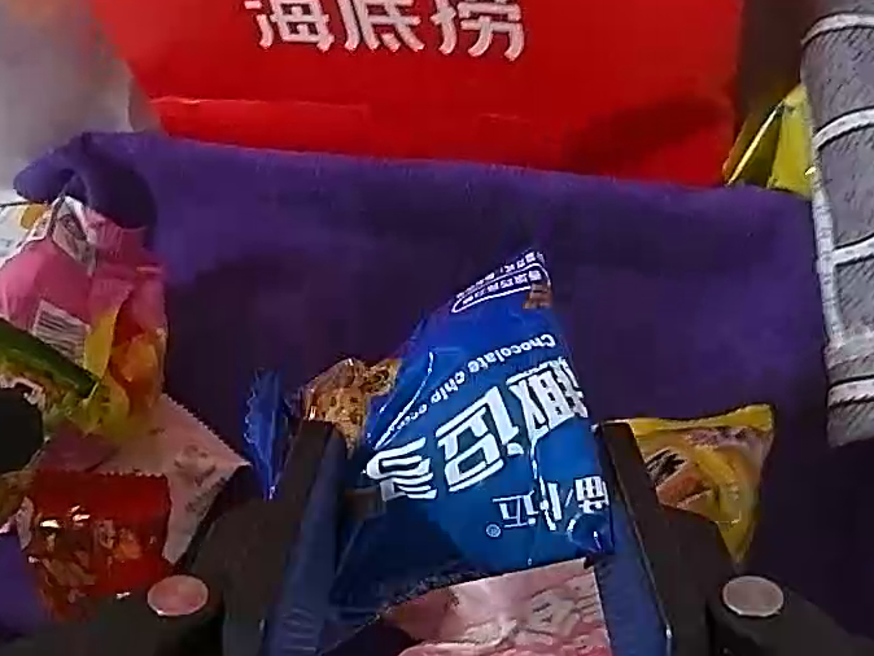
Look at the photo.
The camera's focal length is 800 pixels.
**Someone wants to drag the purple towel seen at [301, 263] to the blue cookie packet. Do they drag it right or left in the picture?**
right

**The purple towel seen at [301, 263] is fixed in place. Closer to the camera or farther from it: which way does the blue cookie packet have to go to reach it?**
farther

**Does the blue cookie packet measure narrower than 8cm?**
yes

**Assuming the purple towel seen at [301, 263] stays put, should the blue cookie packet be carried down or up in the picture to reach it?**
up

